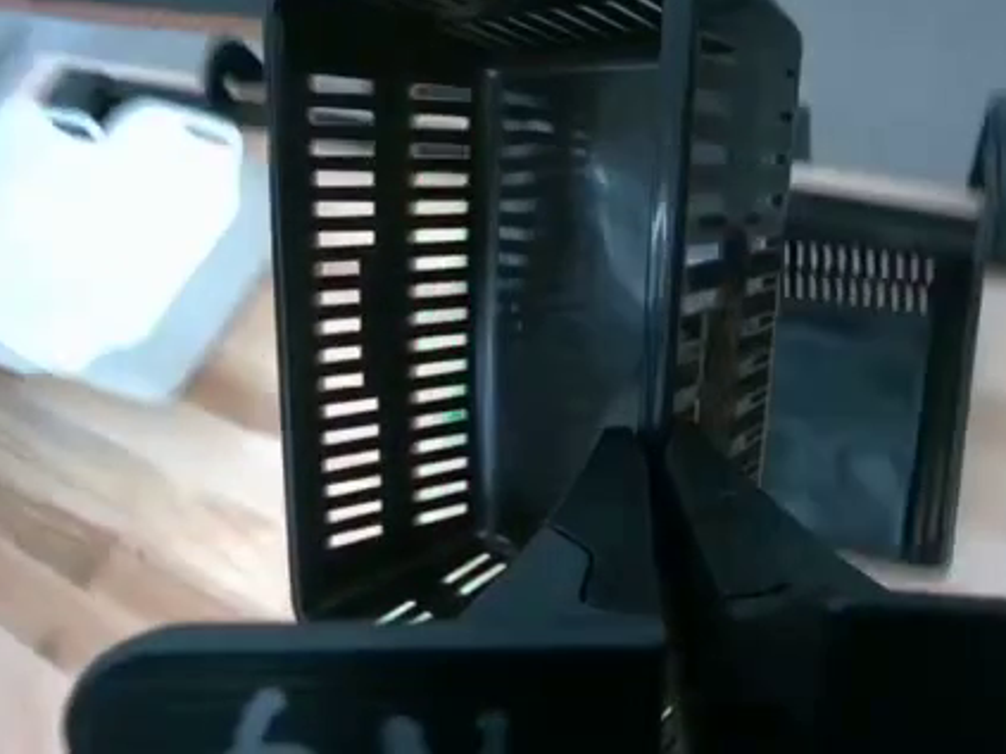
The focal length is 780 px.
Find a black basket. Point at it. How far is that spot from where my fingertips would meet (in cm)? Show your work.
Where the fingertips would meet: pixel (620, 460), depth ≈ 10.9 cm
Black basket: pixel (533, 53), depth ≈ 18.6 cm
Forward = object depth - fingertip depth = 18.6 - 10.9 = 7.7 cm
Right of the fingertips ≈ -1.3 cm
Down from the fingertips ≈ -8.5 cm
Straight-line distance = √(forward² + right² + down²) = √(7.7² + (-1.3)² + (-8.5)²) = 11.5 cm
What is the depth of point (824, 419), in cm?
37.9
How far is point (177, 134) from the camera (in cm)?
72.3
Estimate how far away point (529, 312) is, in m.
0.197
